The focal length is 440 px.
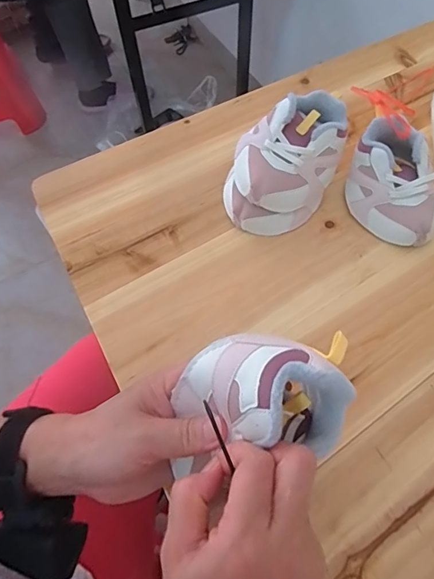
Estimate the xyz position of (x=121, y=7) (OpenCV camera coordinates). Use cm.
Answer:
(-23.2, -68.4, 97.2)

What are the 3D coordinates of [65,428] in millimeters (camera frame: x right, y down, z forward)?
(-95, 83, 324)

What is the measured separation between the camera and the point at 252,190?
40.8 cm

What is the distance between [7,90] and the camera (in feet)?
4.586

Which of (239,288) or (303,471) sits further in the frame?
(239,288)

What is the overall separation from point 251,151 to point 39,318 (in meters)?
0.983

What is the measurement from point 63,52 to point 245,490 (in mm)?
1770

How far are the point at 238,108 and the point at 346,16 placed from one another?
123.6 centimetres

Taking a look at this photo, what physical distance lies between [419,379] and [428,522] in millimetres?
101

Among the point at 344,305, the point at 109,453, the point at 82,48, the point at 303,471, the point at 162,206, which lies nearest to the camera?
the point at 303,471

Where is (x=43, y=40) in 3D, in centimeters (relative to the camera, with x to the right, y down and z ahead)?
(-62.8, -91.5, 151.7)

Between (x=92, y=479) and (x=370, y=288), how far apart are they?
0.277 m

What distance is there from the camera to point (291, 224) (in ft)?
1.461

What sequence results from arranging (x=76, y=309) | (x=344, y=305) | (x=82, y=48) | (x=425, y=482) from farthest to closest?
(x=82, y=48) > (x=76, y=309) > (x=344, y=305) > (x=425, y=482)

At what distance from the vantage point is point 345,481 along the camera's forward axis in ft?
1.198

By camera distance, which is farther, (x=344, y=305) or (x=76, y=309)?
(x=76, y=309)

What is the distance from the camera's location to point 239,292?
430 mm

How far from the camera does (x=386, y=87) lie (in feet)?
1.764

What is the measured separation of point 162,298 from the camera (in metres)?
0.428

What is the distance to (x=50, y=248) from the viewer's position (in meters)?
1.328

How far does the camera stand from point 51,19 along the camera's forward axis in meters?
1.396

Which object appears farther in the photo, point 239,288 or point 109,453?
point 239,288

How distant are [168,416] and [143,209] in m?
0.235
